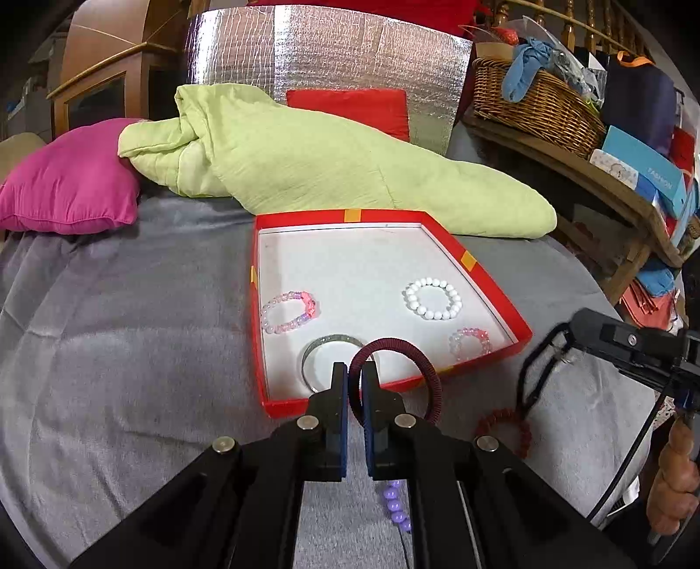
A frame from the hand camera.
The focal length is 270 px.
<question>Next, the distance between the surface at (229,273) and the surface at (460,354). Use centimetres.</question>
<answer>About 26.8 centimetres, straight-line.</answer>
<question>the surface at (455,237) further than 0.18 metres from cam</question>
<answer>yes</answer>
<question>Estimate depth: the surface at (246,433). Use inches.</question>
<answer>Maybe 6.6 inches.</answer>
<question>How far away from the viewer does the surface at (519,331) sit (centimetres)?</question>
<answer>Looks like 25.0 centimetres.</answer>
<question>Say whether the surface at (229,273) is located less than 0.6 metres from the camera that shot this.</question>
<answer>yes</answer>
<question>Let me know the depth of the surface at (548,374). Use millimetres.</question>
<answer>That's 230 millimetres.</answer>
